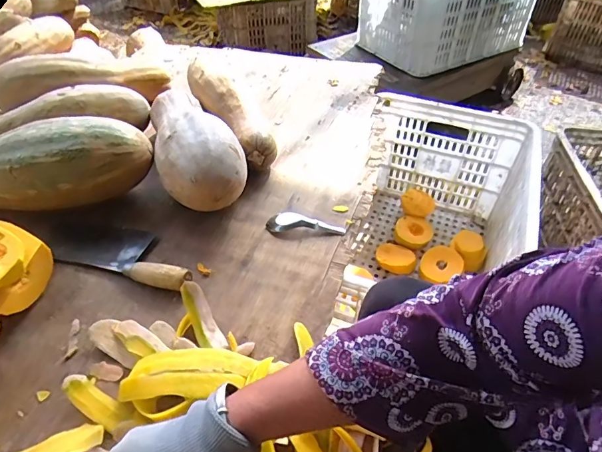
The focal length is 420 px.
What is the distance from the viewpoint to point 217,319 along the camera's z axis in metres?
0.545

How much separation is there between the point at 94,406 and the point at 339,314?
35.6 centimetres

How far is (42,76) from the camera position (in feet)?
2.660

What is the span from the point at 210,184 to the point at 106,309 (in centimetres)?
21.3

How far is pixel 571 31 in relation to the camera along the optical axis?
1.412 meters

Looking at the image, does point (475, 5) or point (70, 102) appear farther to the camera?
point (475, 5)

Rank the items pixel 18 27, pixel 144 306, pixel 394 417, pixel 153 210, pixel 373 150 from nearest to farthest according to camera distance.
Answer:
1. pixel 394 417
2. pixel 144 306
3. pixel 153 210
4. pixel 373 150
5. pixel 18 27

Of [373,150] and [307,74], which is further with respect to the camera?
[307,74]

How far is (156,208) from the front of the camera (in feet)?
2.310

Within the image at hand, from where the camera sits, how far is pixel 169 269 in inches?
22.45

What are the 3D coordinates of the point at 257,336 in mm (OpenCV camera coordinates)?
(-54, 137, 534)

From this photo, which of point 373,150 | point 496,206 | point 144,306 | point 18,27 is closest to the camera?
point 144,306

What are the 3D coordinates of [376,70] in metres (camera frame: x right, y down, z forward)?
(0.172, -0.356, 0.954)

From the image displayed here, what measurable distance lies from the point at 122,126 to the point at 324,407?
54.3cm

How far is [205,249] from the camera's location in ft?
2.090

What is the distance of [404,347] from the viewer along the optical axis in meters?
0.297

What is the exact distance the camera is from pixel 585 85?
1.492 metres

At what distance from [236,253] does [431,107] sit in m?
0.534

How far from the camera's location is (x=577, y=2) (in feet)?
4.255

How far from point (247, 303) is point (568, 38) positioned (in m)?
1.528

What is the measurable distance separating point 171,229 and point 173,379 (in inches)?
10.44

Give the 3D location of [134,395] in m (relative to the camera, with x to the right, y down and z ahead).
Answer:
(-0.175, 0.179, 0.461)

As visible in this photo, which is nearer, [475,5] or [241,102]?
[241,102]
